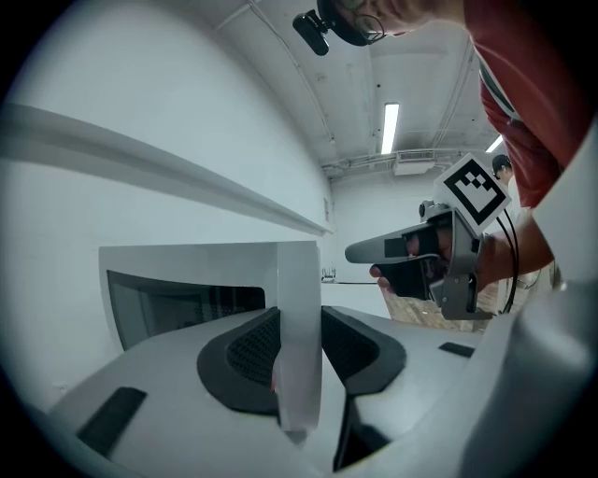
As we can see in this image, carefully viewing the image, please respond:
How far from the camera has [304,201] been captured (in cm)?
199.8

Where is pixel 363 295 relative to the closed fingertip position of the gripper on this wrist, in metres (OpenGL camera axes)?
(0.325, -0.257, -0.578)

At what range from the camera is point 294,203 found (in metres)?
1.708

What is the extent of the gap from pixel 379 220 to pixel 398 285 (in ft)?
12.472

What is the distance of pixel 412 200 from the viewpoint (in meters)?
3.038

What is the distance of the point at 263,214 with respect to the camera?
137.5 cm

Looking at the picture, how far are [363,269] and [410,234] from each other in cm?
376.8

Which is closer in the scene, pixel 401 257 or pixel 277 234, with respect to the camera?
pixel 401 257

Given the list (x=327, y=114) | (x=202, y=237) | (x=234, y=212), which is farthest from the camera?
(x=327, y=114)

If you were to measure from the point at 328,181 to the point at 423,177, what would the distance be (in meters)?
2.669

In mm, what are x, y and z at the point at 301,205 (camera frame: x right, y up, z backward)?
(9, 439, -1904)

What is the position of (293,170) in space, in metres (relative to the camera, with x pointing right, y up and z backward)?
(-0.091, 0.895, -1.759)

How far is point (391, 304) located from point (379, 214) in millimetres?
2285

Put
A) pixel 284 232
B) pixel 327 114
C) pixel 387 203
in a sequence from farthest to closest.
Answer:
1. pixel 387 203
2. pixel 327 114
3. pixel 284 232

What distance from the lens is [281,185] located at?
1459 mm

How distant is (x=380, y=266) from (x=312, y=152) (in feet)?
10.087

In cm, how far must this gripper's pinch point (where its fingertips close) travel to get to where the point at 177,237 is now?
88.1

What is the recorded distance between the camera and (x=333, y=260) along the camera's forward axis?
3691 millimetres

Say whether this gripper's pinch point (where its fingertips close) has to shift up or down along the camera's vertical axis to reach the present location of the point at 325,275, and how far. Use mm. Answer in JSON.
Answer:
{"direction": "down", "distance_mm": 809}

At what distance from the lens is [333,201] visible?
3.959 metres

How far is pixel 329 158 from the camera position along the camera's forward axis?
9.683ft

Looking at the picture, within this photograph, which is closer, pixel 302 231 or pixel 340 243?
pixel 302 231

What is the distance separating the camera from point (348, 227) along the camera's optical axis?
12.239 feet

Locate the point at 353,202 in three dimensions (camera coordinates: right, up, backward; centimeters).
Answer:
(147.0, 99.2, -371.6)

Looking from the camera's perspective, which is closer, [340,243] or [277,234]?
[277,234]

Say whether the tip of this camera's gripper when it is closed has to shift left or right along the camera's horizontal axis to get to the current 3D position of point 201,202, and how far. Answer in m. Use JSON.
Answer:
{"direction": "left", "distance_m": 0.652}

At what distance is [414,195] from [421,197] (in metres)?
0.212
